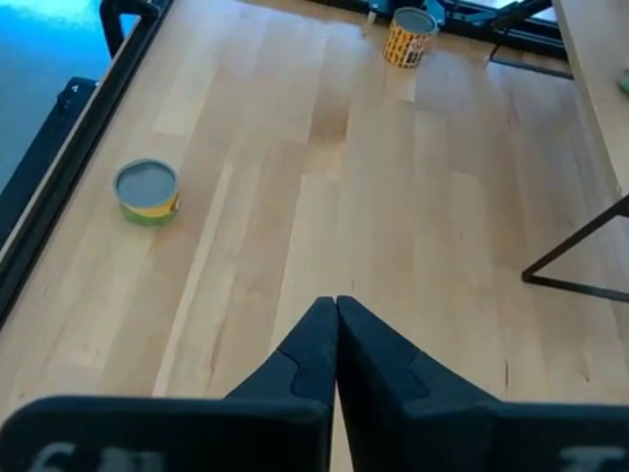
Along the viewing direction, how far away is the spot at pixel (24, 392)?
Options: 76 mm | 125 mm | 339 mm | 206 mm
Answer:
339 mm
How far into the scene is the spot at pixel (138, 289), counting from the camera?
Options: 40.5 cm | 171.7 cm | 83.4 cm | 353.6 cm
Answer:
40.5 cm
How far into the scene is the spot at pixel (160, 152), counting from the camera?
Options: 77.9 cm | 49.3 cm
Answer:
49.3 cm
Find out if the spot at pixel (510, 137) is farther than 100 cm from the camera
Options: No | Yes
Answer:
No
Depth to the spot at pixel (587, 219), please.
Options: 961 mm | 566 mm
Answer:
566 mm
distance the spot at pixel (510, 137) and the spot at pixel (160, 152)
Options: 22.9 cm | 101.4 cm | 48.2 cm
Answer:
48.2 cm
